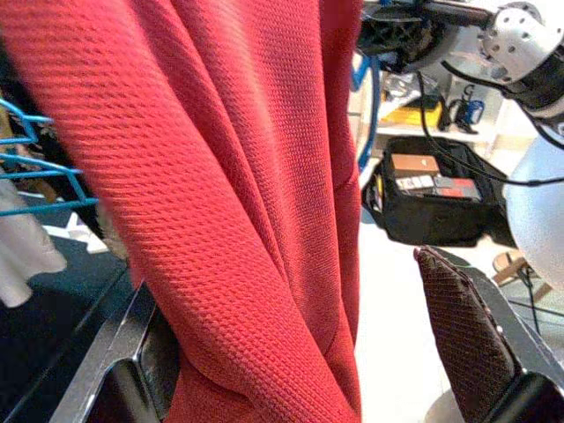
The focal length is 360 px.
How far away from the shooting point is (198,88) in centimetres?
6.5

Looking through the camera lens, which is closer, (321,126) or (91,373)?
(91,373)

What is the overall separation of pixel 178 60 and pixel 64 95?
0.063 feet

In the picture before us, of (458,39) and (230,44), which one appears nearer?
(230,44)

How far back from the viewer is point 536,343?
66mm

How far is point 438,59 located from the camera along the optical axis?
25.5cm

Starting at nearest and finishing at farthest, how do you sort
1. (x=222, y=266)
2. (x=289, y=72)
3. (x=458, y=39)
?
1. (x=222, y=266)
2. (x=289, y=72)
3. (x=458, y=39)

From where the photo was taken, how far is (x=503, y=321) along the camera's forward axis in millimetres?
70

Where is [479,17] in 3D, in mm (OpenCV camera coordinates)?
(125, -122, 225)

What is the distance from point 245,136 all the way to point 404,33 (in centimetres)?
21.5

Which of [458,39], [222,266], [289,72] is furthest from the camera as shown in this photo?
[458,39]

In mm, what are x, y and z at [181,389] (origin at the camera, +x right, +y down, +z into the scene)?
(-24, 43, 85)

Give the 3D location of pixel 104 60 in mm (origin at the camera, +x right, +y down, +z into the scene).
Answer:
(-27, -23, 54)

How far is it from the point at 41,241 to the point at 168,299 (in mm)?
700

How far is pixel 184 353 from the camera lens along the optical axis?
7.7cm

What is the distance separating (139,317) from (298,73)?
66mm

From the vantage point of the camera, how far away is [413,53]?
0.253 meters

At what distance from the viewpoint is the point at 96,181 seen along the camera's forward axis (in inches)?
2.35

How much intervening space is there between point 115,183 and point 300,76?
0.171 feet

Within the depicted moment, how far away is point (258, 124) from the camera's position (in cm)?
7.8

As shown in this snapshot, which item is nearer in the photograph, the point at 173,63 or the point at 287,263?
the point at 173,63

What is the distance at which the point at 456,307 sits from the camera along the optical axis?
0.273 ft

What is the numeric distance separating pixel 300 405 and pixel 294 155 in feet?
0.192
